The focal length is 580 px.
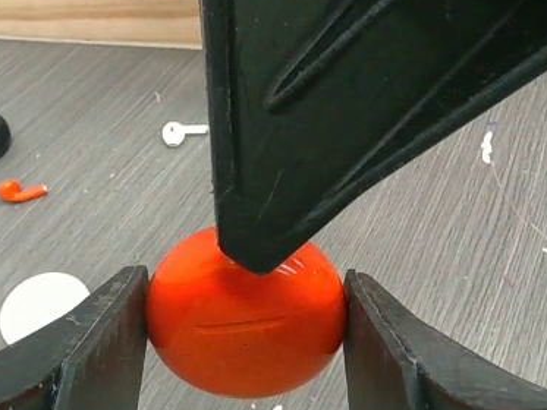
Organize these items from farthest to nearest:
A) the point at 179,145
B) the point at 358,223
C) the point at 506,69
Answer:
the point at 179,145 → the point at 358,223 → the point at 506,69

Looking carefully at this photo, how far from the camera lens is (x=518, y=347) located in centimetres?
29.5

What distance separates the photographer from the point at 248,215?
106mm

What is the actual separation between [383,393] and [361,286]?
0.034m

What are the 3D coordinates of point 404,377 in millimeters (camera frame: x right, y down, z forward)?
(19, 26, 86)

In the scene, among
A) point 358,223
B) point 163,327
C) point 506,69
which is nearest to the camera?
point 506,69

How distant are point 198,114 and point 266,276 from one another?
324 millimetres

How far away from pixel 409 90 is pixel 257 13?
0.091 ft

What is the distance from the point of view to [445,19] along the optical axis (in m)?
0.089

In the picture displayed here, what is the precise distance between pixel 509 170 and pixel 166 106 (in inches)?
9.85

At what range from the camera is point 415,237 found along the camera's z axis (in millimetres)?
346

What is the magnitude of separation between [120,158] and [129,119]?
0.043 metres

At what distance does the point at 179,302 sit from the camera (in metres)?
0.128

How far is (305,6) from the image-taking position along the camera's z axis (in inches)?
3.48

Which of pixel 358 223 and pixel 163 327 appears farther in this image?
pixel 358 223

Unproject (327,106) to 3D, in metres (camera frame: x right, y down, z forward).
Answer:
(0.009, -0.016, 0.096)

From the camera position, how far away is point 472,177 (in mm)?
377

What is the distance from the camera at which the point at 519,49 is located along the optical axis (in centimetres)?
8.7

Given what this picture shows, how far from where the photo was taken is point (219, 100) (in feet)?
0.306

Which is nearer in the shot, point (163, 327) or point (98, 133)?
point (163, 327)

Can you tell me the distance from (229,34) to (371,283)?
7.0 cm

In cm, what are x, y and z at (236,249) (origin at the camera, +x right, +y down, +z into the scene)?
(-0.7, 0.9, 11.0)

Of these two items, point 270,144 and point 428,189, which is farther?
point 428,189
